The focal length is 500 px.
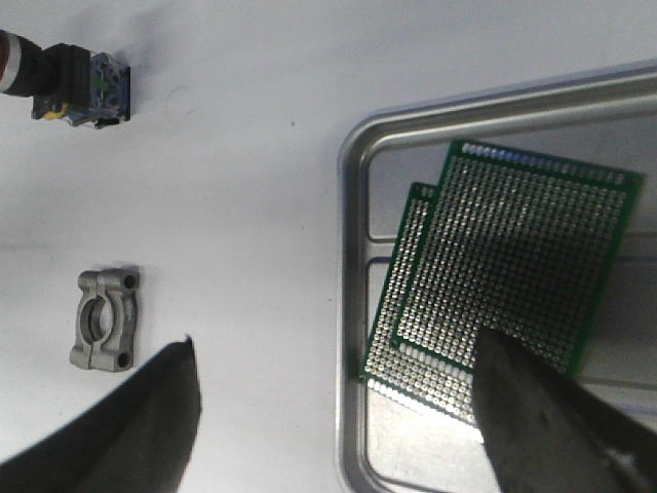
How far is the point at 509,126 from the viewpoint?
177 mm

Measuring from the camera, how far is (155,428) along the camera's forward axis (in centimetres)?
9.1

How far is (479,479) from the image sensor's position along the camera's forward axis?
17.3cm

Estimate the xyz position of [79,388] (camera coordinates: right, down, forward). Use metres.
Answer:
(-0.142, 0.089, 0.294)

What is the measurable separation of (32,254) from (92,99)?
125 mm

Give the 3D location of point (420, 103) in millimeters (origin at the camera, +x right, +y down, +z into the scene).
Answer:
(37, -51, 198)

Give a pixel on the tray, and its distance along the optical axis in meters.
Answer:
(353, 308), 0.201 meters

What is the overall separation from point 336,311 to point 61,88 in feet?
0.593

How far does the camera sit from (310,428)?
0.212 meters

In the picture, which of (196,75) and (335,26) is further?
(196,75)

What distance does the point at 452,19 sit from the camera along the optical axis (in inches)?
7.66

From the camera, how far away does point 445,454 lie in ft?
0.589

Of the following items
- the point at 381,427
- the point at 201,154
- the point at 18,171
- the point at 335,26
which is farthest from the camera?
the point at 18,171

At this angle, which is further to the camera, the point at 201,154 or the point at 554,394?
the point at 201,154

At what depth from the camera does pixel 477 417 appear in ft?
0.375

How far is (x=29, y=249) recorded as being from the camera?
1.100 ft

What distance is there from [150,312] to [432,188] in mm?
165

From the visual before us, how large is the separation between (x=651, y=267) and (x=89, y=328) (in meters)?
0.267
